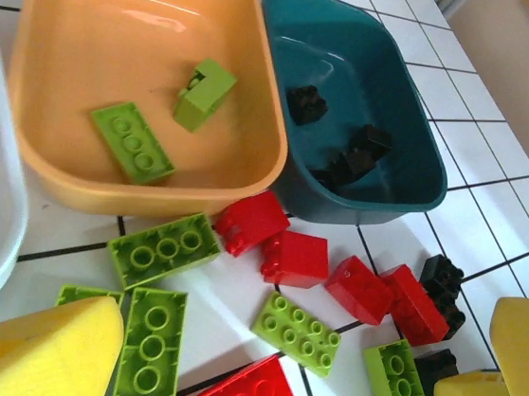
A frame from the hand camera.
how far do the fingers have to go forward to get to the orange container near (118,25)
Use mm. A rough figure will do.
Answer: 280mm
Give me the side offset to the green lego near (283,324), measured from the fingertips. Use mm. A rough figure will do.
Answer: 13mm left
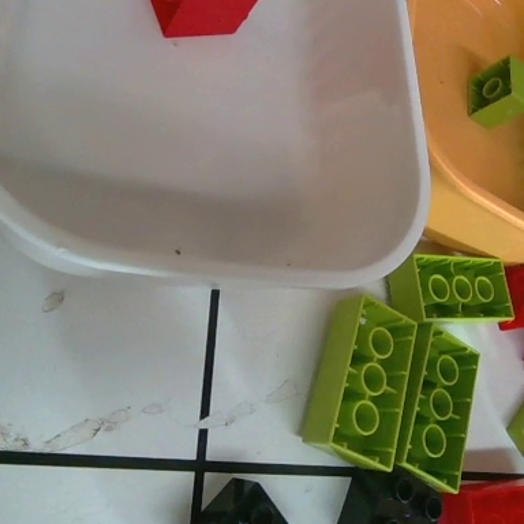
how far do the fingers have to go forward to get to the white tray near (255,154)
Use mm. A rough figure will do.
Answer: 166mm
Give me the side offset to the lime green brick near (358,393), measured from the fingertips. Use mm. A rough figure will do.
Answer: 42mm right
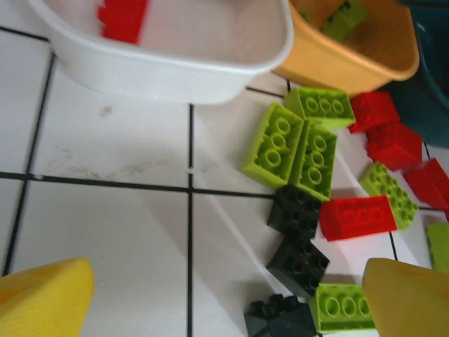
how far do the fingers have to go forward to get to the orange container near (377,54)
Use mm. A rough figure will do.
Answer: 260mm
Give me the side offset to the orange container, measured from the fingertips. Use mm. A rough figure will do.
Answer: 168mm right
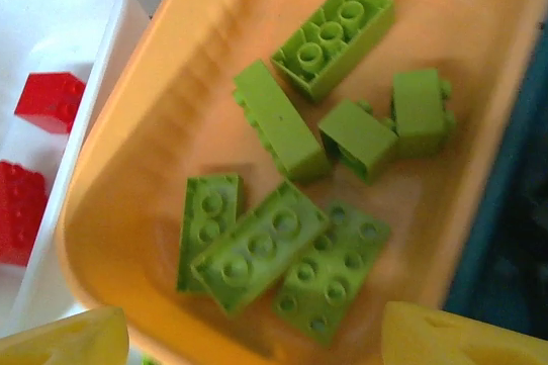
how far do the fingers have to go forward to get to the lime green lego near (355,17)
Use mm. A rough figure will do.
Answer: 169mm
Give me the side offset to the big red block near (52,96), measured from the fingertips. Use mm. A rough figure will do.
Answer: 126mm left
